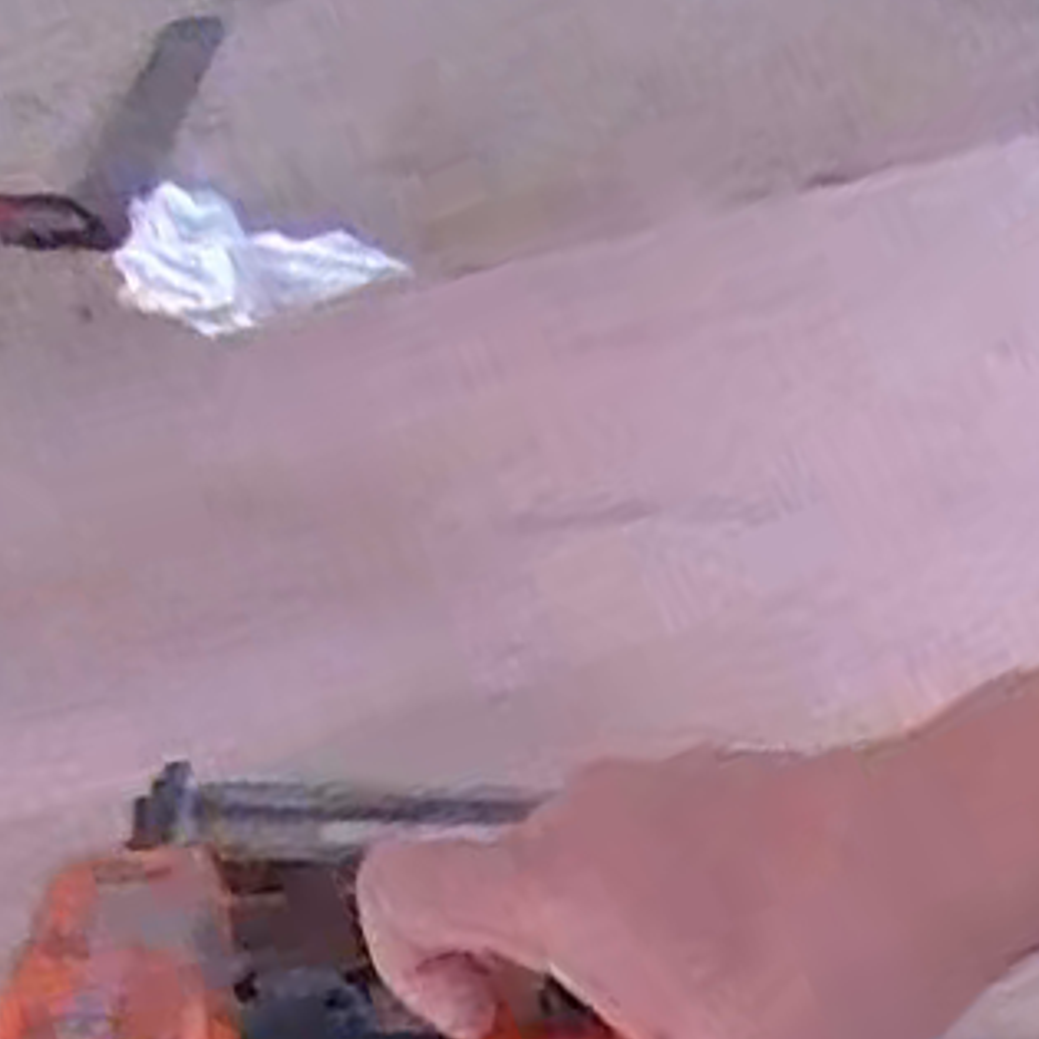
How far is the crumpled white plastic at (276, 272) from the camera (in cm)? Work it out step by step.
Edges: (141, 196), (402, 278)
Actual span ≈ 12.3 cm
Apparent span = √((402 − 141)² + (278 − 196)²) = 274 px
Focal length ≈ 2100 px
Depth = focal length × actual span / apparent span = 2100 × 12.3 / 274 = 94.3 cm
